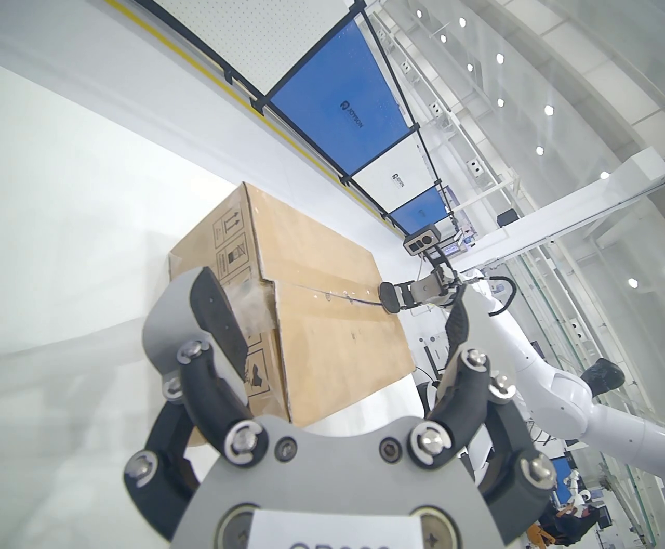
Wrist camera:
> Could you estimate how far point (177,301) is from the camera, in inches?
3 inches
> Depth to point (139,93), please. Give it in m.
1.18 metres
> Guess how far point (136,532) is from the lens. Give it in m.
0.19 metres
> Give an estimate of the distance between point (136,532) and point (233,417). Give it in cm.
27 centimetres
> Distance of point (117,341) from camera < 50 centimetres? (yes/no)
yes
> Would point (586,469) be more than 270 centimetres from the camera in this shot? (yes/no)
yes
